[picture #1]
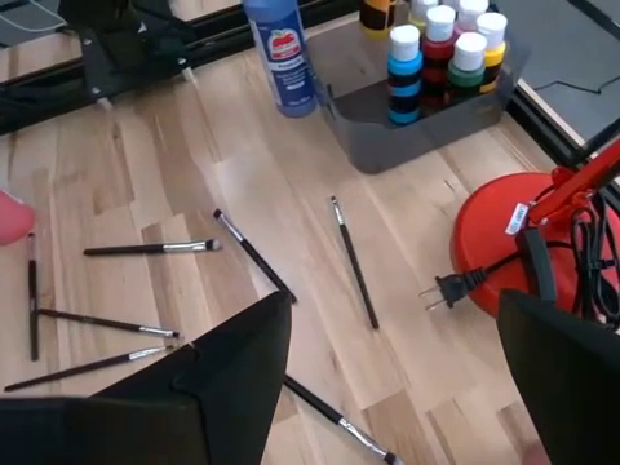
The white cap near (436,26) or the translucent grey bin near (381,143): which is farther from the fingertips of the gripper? the white cap
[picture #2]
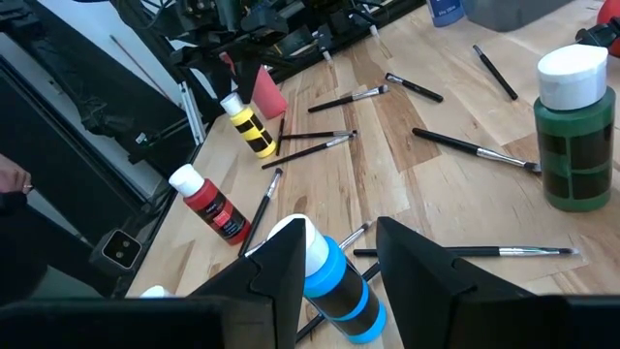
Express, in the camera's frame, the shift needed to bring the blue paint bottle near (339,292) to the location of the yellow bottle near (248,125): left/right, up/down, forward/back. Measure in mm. left by 109 mm, then up by 134 mm, then forward by 278 mm
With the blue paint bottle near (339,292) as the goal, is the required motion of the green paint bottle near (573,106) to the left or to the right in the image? left
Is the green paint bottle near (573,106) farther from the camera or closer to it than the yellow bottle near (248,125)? closer
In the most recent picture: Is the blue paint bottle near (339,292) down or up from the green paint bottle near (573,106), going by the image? down
